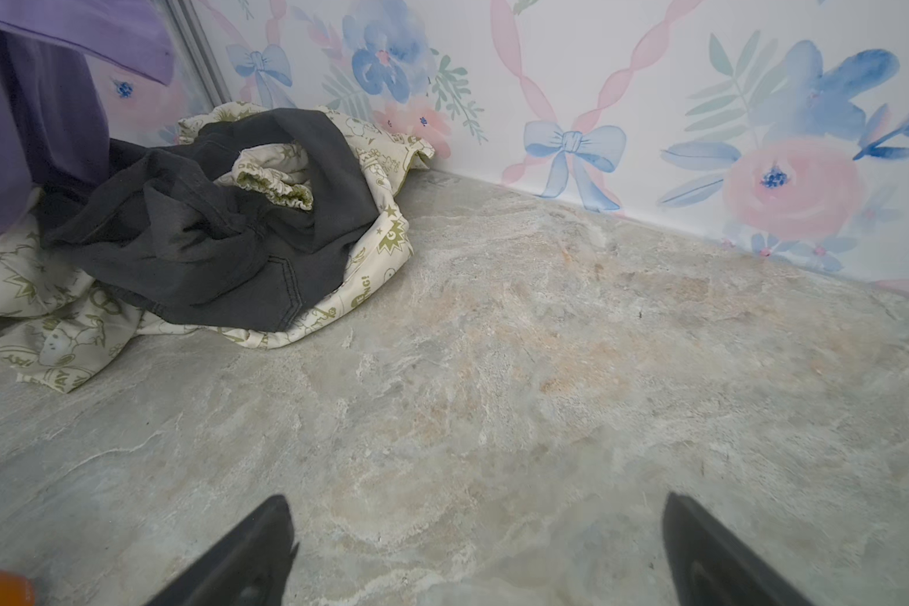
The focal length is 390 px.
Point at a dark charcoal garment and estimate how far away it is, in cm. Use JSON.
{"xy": [197, 251], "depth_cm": 36.4}
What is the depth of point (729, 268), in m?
0.492
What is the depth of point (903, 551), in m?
0.293
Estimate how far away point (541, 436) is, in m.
0.349
